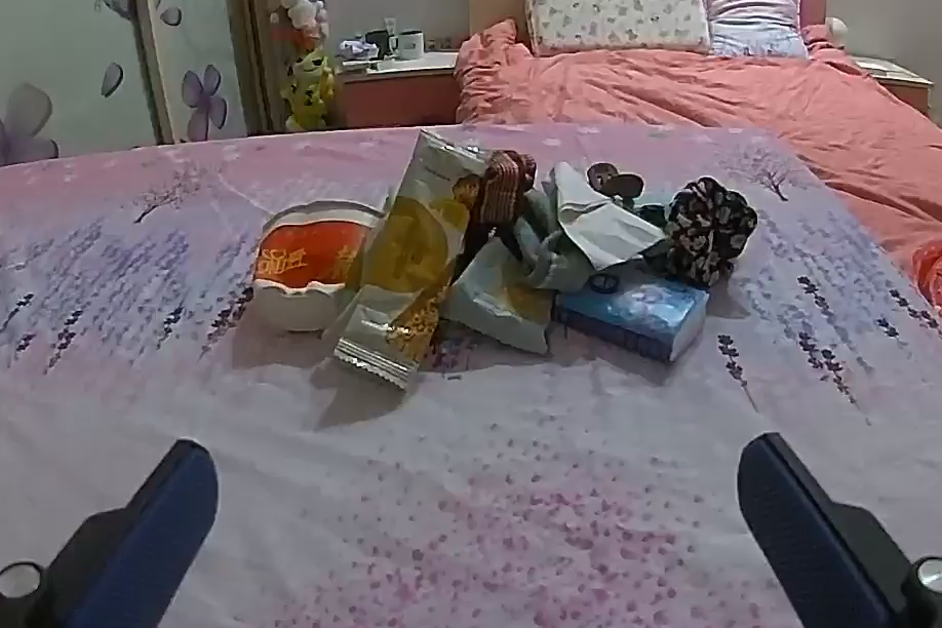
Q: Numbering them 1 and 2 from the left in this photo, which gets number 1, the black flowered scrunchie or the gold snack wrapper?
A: The gold snack wrapper.
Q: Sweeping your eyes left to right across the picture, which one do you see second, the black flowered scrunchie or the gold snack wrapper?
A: The black flowered scrunchie.
